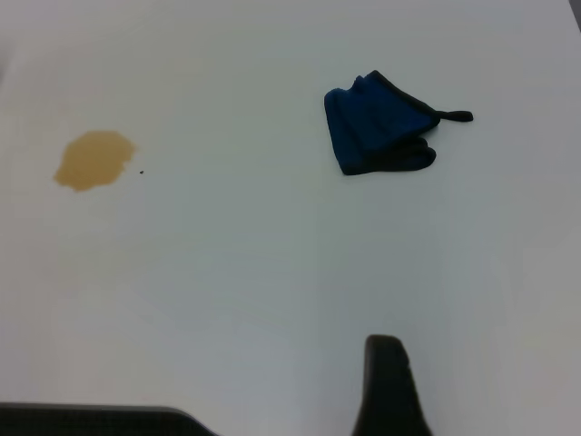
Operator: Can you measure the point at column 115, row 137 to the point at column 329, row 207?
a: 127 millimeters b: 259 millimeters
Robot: b: 259 millimeters
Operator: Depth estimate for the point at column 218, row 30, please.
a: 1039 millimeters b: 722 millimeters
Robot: b: 722 millimeters
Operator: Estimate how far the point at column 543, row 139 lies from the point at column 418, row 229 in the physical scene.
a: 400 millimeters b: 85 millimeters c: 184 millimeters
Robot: c: 184 millimeters
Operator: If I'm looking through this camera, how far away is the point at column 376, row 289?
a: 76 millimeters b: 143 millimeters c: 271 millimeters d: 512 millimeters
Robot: d: 512 millimeters
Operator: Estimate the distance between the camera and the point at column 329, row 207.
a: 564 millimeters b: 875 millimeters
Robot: a: 564 millimeters
